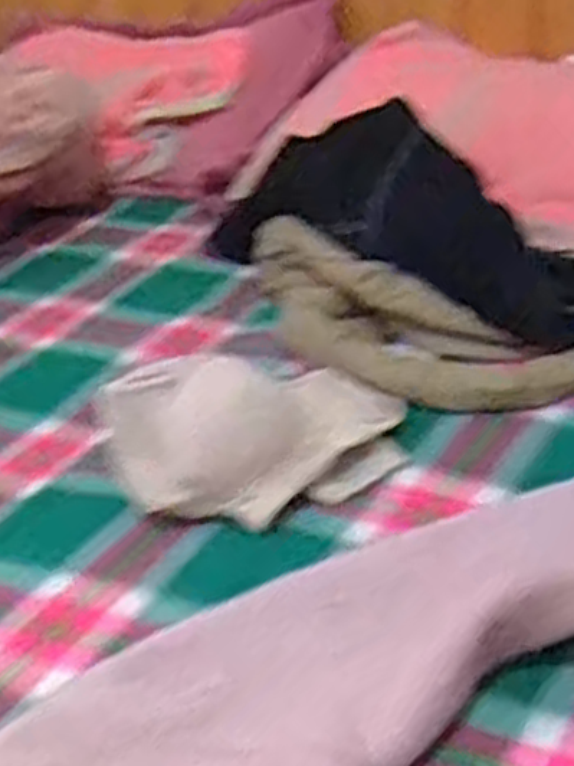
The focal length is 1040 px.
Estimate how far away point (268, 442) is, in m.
0.772
